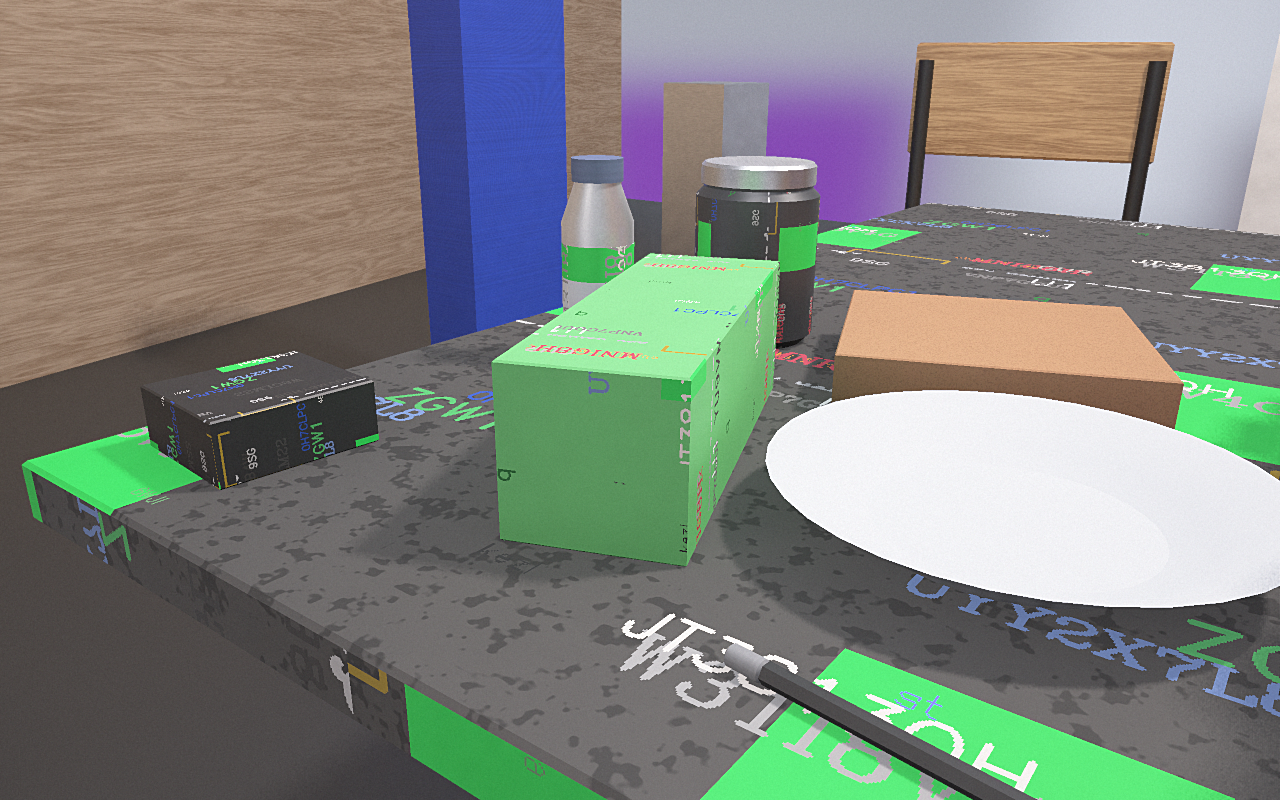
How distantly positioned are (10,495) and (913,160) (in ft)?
6.152

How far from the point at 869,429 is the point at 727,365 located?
8.7cm

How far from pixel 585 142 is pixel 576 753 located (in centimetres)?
492.5

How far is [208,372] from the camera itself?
17.79 inches

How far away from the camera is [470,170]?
175.9 centimetres

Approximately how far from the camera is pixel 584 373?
0.327m

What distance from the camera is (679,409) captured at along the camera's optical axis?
0.322 m

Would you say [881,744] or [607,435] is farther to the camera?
[607,435]

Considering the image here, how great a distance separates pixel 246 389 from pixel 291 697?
99.5cm

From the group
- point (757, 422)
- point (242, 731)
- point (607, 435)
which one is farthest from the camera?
point (242, 731)

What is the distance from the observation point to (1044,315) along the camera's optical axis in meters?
0.564

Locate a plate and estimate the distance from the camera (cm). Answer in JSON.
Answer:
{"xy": [1034, 499], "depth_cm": 38.7}

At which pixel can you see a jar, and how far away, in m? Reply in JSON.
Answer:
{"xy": [764, 226], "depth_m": 0.568}

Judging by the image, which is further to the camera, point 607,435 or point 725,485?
point 725,485

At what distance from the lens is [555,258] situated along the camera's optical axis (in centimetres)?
199.7

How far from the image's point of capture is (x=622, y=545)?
13.60 inches

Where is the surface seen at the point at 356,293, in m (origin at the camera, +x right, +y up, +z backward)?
(-1.048, 0.394, -3.519)

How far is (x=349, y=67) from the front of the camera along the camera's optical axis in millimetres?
3403

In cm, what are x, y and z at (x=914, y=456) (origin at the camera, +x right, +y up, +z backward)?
(12.2, -2.5, -42.2)
